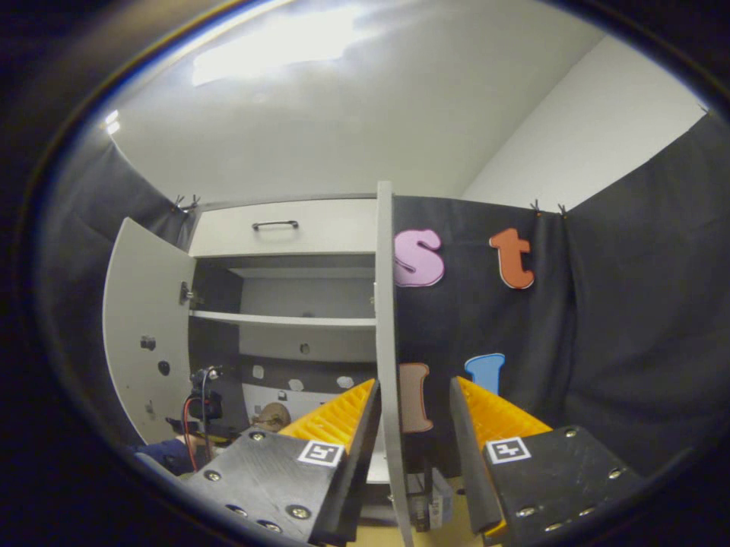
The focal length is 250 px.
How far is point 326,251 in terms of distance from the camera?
1.605ft

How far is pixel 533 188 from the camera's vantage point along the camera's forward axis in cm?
127.0

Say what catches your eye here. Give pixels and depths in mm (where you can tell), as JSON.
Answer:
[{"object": "brown shoe", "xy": [273, 416]}, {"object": "dark sleeve", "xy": [165, 454]}, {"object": "shoe cabinet", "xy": [290, 304], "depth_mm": 733}, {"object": "dark handle", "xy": [275, 225], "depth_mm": 522}, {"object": "floor", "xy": [460, 518]}]

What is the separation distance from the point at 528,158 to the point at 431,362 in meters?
1.755

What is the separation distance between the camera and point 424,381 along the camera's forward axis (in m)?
0.667

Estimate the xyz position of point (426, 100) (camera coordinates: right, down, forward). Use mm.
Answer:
(372, -1476, 1349)

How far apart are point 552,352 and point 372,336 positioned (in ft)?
2.065

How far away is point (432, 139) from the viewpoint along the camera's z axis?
5.809 feet

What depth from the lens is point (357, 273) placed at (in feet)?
2.151

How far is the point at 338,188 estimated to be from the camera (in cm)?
248.8

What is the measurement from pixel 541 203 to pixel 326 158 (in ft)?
5.995

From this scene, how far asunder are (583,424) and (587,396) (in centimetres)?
13.1

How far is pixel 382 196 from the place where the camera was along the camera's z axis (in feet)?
0.818

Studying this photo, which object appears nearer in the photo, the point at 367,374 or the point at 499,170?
the point at 367,374

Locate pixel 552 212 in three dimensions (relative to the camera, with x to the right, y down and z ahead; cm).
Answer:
(91.4, -36.4, 91.6)

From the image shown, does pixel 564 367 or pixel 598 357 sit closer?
pixel 598 357

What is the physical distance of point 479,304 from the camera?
72.2 centimetres
